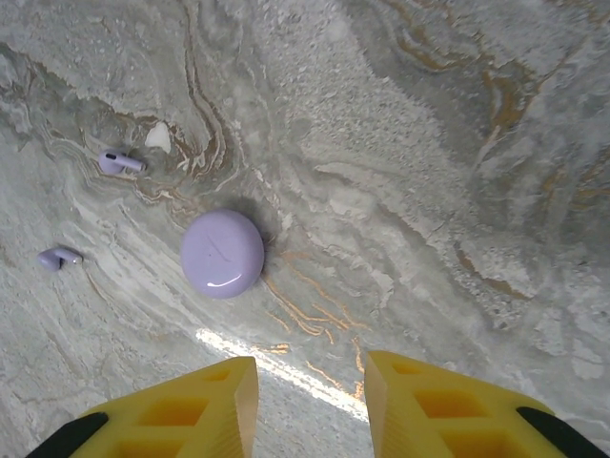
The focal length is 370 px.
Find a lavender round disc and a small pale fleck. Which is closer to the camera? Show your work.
Lavender round disc: at (222, 253), depth ≈ 19.6 cm
Small pale fleck: at (158, 138), depth ≈ 23.8 cm
Depths: 19.6 < 23.8
Closer to the camera: lavender round disc
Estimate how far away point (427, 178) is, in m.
0.180
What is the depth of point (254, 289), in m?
0.212
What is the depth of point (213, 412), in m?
0.064
